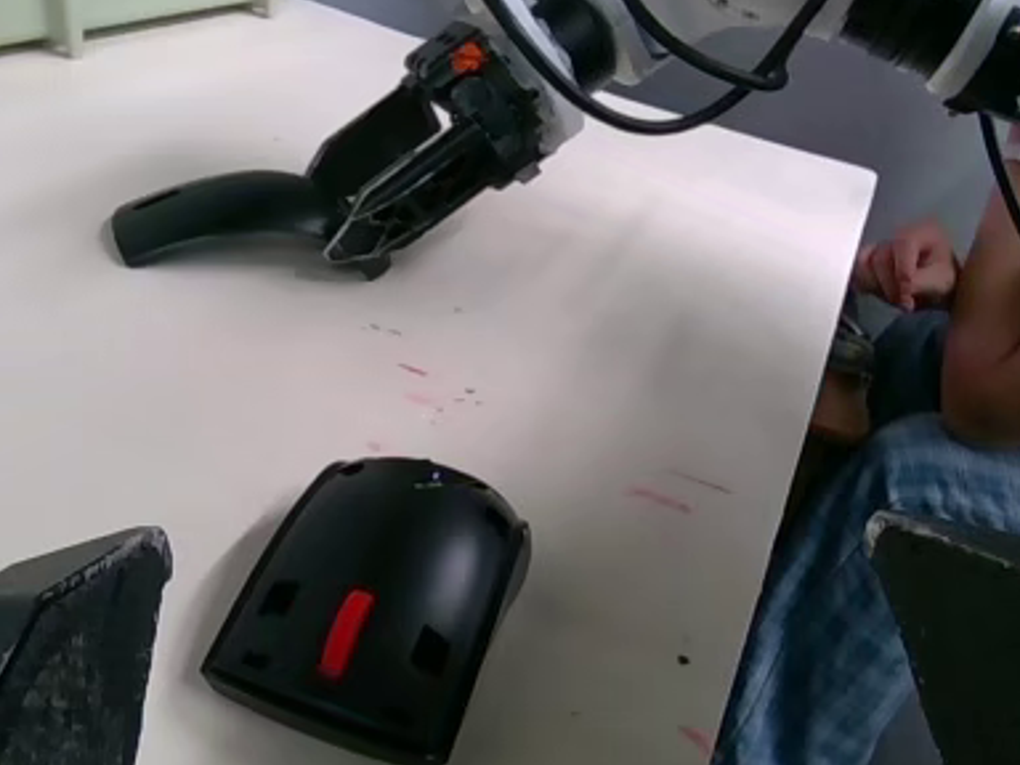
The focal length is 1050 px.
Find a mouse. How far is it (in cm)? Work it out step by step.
Location: (354, 638)
Edge pixels: (263, 553), (486, 645)
Span in pixels = sqrt((486 - 263)^2 + (645 - 553)^2) = 241 px
True span: about 5.6 cm
Distance = focal length * true span / span in pixels = 1050 * 5.6 / 241 = 24.4 cm
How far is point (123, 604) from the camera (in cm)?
9.1
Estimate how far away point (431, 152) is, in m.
0.40
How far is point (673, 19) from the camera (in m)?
0.40
